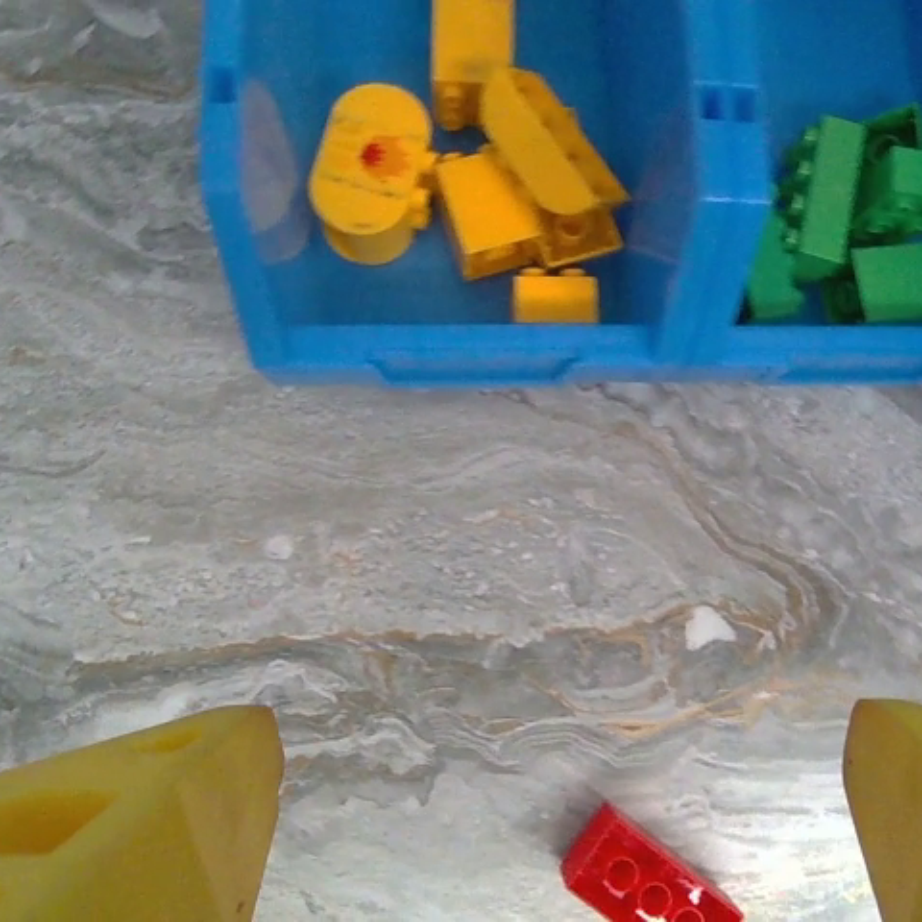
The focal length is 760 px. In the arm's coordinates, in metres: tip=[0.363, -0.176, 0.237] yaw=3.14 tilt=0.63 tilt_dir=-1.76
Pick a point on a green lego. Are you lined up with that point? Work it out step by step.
Green lego: at (819, 183)
Where the gripper would land if lowered straight down: (487, 639)
Gap right in the image: about 0.134 m
Gap up in the image: about 0.186 m
Image right, in the arm's axes = (cos(yaw), sin(yaw)) = (cos(3.14), sin(3.14)) = (-1.000, 0.002)
Image up, in the arm's axes = (-sin(yaw), cos(yaw)) = (-0.002, -1.000)
Move = gap right * image right + gap up * image up = 0.134 * (-1.000, 0.002) + 0.186 * (-0.002, -1.000) = (-0.134, -0.186) m
Goal = tip + move = (0.363, -0.176) + (-0.134, -0.186) = (0.229, -0.362) m
Distance to move = sqrt((-0.134)^2 + (-0.186)^2) = 0.229 m
Lined up (within 0.02 m)? 0.229 >= 0.02, so no
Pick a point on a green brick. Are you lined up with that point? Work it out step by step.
Green brick: at (776, 298)
Where the gripper would land if lowered straight down: (487, 639)
Gap right in the image: about 0.113 m
Gap up in the image: about 0.135 m
Image right, in the arm's axes = (cos(yaw), sin(yaw)) = (cos(3.14), sin(3.14)) = (-1.000, 0.002)
Image up, in the arm's axes = (-sin(yaw), cos(yaw)) = (-0.002, -1.000)
Move = gap right * image right + gap up * image up = 0.113 * (-1.000, 0.002) + 0.135 * (-0.002, -1.000) = (-0.113, -0.135) m
Goal = tip + move = (0.363, -0.176) + (-0.113, -0.135) = (0.250, -0.311) m
Distance to move = sqrt((-0.113)^2 + (-0.135)^2) = 0.176 m
Lined up (within 0.02 m)? 0.176 >= 0.02, so no
